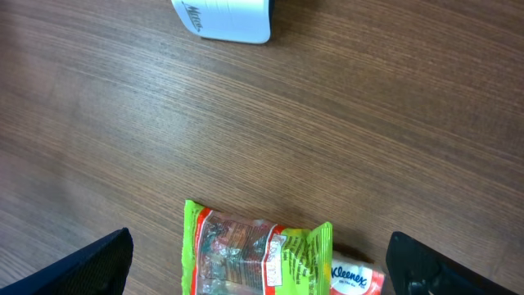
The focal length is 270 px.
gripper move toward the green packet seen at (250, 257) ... 0.3 in left, 4.0 in down, 3.4 in forward
